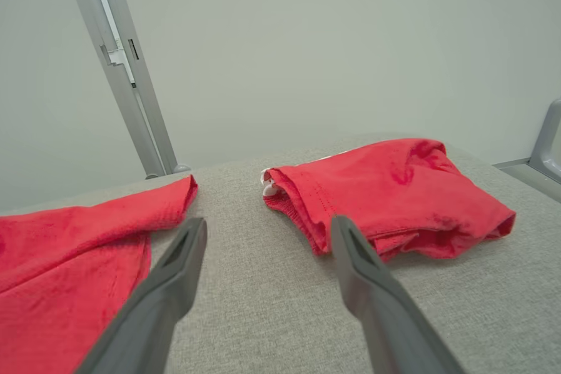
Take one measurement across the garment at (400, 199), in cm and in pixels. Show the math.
Real size ≈ 17.6 cm
Opposite edges: (265, 202), (492, 197)
Size in the image = sqrt((492 - 265)^2 + (202 - 197)^2) = 227 px
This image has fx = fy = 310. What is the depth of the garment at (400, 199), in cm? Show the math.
Depth = focal length * real size / size in the image = 310 * 17.6 / 227 = 24.0 cm
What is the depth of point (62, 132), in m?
0.61
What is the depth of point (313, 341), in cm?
17.9
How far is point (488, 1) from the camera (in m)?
0.61
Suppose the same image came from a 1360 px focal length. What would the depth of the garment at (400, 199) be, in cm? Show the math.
Depth = focal length * real size / size in the image = 1360 * 17.6 / 227 = 105.4 cm
